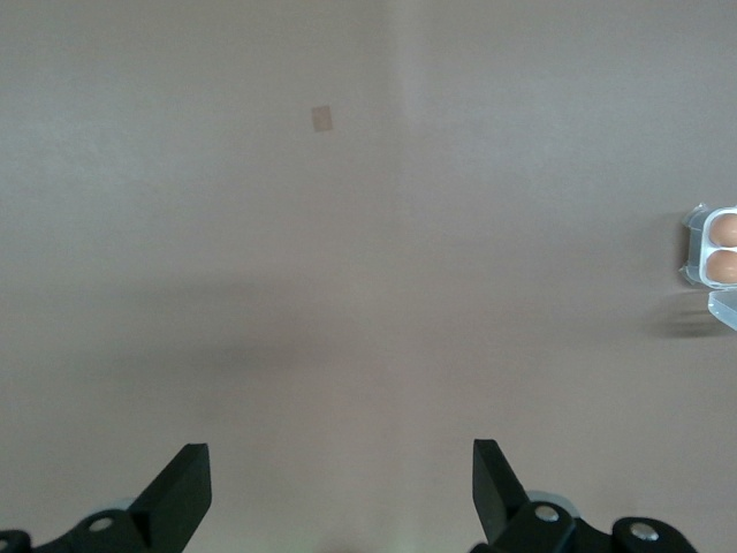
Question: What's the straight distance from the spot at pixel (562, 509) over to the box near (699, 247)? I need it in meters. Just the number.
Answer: 0.599

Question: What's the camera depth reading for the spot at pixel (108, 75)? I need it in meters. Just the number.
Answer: 0.547

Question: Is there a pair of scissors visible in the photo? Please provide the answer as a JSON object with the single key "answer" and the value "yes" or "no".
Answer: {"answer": "no"}

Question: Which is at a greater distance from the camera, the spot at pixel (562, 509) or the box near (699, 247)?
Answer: box near (699, 247)

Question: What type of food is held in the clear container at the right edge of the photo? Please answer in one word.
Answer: Eggs

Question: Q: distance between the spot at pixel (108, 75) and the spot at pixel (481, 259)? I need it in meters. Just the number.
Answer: 0.524

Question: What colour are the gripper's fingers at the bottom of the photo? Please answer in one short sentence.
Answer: The gripper's fingers are black.

